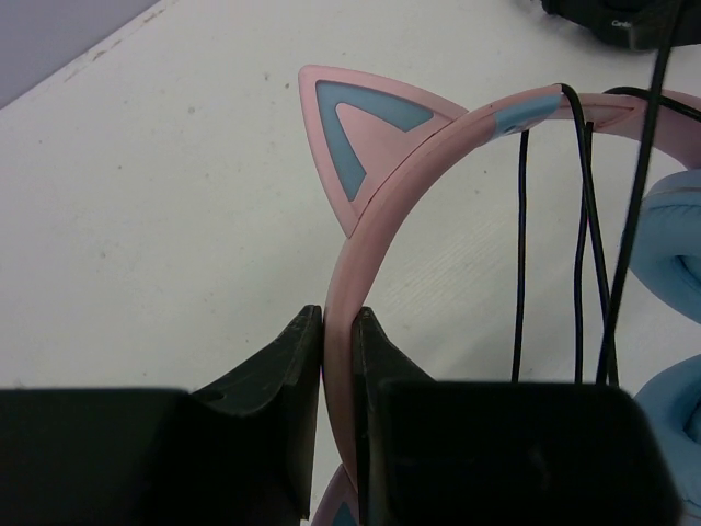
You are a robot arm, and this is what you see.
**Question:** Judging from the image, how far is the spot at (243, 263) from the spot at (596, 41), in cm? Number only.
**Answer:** 42.3

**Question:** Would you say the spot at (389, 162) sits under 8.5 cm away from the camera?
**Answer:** nope

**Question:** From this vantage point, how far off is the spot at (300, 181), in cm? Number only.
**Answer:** 43.1

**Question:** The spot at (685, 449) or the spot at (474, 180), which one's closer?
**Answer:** spot at (685, 449)

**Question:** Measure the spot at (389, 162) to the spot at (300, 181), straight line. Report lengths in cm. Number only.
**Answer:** 31.2

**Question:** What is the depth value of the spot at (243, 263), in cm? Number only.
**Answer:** 41.5

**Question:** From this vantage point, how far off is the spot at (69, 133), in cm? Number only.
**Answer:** 47.7

